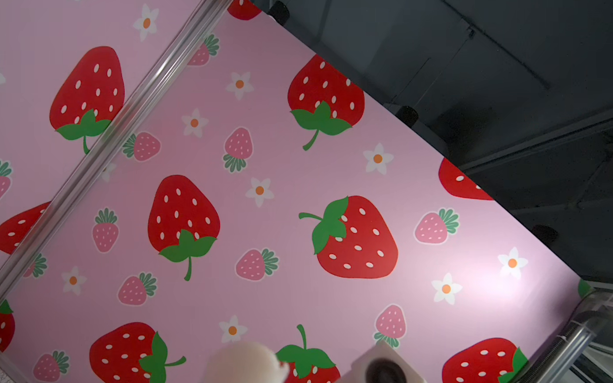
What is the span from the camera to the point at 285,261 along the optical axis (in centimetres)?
63.3

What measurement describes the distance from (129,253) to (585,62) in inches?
117.56

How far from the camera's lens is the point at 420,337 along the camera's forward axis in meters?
0.65

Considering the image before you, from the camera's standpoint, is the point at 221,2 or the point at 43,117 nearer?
the point at 43,117

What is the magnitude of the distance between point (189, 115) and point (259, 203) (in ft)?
0.81

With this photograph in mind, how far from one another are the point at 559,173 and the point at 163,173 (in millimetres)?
3122

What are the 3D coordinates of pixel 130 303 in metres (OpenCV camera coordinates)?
(-0.389, 0.231, 0.579)

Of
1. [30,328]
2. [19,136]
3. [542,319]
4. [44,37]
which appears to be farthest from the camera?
[542,319]

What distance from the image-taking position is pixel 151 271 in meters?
0.59

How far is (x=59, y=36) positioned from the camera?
1.372ft

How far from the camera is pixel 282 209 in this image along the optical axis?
647 mm

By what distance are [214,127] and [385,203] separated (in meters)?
0.40

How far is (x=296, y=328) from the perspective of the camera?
24.28 inches

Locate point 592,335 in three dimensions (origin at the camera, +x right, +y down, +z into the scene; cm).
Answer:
(55.9, 27.4, 68.1)

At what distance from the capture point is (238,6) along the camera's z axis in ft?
2.31

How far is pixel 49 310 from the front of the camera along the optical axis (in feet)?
1.81

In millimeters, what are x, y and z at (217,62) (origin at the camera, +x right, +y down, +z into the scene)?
(-206, -269, 678)

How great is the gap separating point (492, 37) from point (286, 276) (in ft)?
9.03

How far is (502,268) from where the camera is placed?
2.277 ft

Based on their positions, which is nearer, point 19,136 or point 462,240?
point 19,136

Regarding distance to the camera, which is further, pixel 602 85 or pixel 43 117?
pixel 602 85

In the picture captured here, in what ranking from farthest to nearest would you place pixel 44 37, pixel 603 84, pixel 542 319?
pixel 603 84, pixel 542 319, pixel 44 37

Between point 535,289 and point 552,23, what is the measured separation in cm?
233.3
